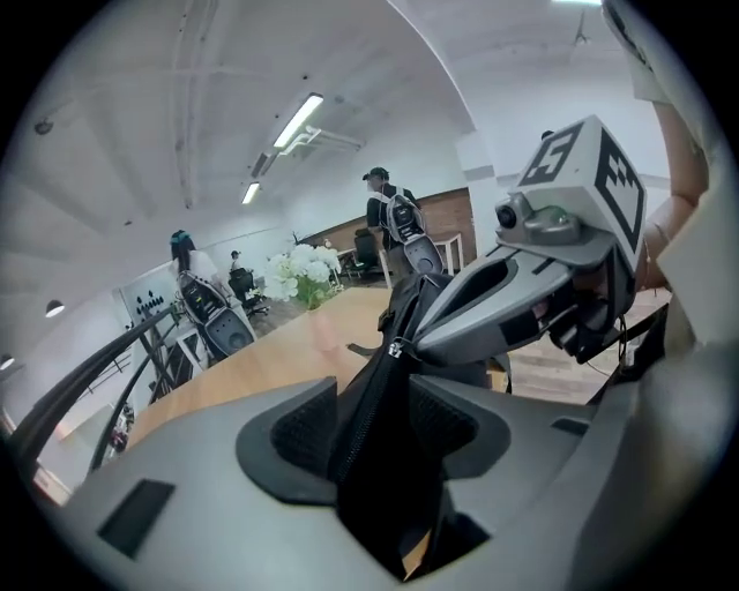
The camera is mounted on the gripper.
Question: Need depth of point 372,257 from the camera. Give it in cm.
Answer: 357.7 cm, roughly.

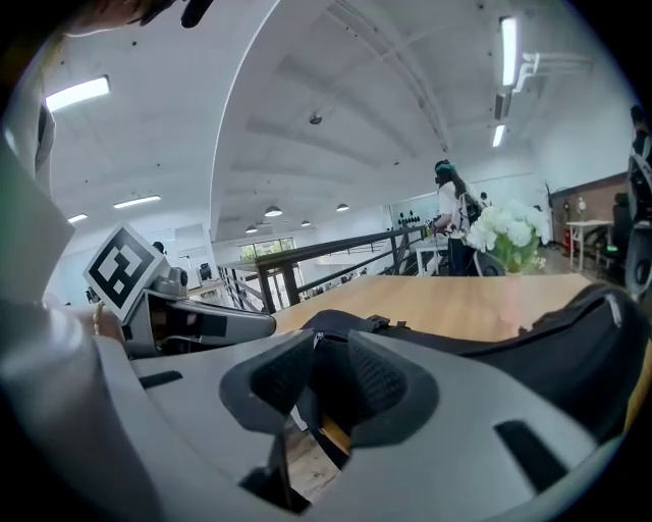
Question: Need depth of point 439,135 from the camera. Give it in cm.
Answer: 297.8 cm, roughly.

